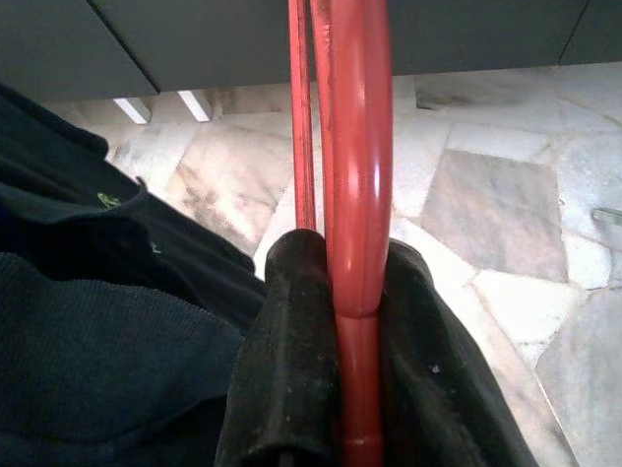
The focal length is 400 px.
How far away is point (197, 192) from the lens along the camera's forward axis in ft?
3.210

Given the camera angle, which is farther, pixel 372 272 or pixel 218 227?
pixel 218 227

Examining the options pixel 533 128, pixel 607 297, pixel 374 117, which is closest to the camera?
pixel 374 117

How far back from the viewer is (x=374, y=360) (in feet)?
0.208

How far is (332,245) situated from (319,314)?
1.1cm

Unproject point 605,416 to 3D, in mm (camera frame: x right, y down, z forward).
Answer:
(488, 302, 647)

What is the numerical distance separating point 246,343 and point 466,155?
90.7cm

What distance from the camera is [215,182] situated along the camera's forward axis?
38.51 inches

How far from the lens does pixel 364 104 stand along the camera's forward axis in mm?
59

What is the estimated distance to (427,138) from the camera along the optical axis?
908 millimetres

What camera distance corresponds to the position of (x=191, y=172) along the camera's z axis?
1.005m

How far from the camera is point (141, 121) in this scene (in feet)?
3.590

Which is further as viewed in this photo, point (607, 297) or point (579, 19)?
point (607, 297)

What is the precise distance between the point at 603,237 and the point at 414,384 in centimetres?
89.1

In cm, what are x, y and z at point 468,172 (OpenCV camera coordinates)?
(34.5, -13.1, 85.9)

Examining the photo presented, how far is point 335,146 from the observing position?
62 millimetres

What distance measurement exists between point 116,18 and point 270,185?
439 millimetres

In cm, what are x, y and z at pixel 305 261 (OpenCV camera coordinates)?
(-0.1, 0.5, 7.5)

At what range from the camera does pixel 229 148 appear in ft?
3.307

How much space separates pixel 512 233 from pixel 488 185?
116 millimetres

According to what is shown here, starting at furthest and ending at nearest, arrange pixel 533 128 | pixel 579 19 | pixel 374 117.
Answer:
1. pixel 533 128
2. pixel 579 19
3. pixel 374 117

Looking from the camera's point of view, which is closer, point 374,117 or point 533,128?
point 374,117

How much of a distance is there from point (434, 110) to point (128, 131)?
81.9 cm
